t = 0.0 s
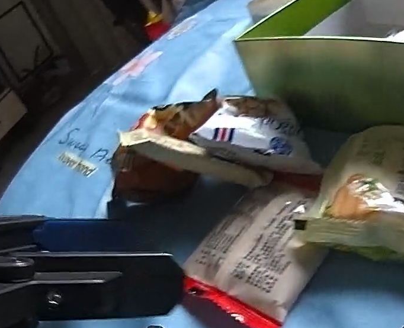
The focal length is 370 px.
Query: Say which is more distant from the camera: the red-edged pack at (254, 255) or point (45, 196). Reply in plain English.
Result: Point (45, 196) is the more distant one.
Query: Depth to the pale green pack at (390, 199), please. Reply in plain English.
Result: I'd estimate 0.147 m.
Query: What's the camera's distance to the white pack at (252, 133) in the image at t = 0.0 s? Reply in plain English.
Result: Depth: 0.210 m.
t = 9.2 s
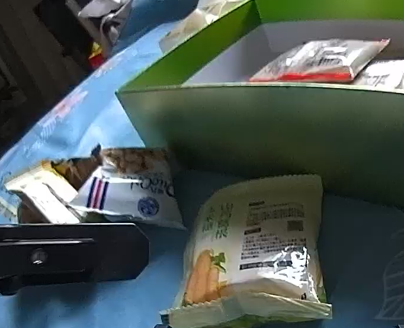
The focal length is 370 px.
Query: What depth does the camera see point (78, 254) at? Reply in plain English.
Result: It's about 0.101 m away.
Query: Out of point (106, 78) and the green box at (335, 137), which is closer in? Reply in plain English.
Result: The green box at (335, 137) is in front.
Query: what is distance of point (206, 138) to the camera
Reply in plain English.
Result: Approximately 0.245 m.
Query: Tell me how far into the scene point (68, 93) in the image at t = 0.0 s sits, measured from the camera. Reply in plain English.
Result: Its depth is about 2.390 m.
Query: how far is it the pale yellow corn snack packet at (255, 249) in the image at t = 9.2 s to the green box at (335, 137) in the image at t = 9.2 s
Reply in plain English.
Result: I get 0.069 m.
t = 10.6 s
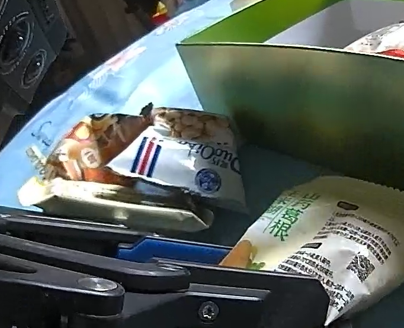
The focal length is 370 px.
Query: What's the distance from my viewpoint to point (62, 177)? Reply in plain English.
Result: It's 0.205 m away.
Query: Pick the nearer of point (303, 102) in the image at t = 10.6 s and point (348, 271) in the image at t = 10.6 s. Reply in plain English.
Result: Point (348, 271) in the image at t = 10.6 s, by the look of it.
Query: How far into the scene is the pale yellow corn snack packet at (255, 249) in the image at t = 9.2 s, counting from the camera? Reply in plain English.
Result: Its depth is about 0.167 m.
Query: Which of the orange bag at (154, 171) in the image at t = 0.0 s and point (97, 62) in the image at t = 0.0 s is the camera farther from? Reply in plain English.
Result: Point (97, 62) in the image at t = 0.0 s, by depth.
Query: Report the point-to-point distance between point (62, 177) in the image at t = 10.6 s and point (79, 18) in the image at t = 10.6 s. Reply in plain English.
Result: Somewhere around 2.470 m.
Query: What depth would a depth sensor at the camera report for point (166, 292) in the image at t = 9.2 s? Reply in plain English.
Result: Estimated at 0.195 m.
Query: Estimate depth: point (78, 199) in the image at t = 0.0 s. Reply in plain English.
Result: Estimated at 0.324 m.
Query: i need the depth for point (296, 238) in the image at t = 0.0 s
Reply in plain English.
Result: About 0.168 m.
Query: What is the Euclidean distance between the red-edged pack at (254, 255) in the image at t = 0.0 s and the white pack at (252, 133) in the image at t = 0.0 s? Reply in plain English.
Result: approx 0.072 m
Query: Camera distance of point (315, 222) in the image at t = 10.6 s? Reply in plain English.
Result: 0.132 m or so.
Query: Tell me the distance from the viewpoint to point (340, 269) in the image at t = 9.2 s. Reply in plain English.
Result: Close to 0.160 m.
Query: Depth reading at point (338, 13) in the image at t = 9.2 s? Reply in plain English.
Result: Estimated at 0.324 m.
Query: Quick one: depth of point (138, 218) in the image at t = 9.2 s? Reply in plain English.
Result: 0.221 m, roughly.
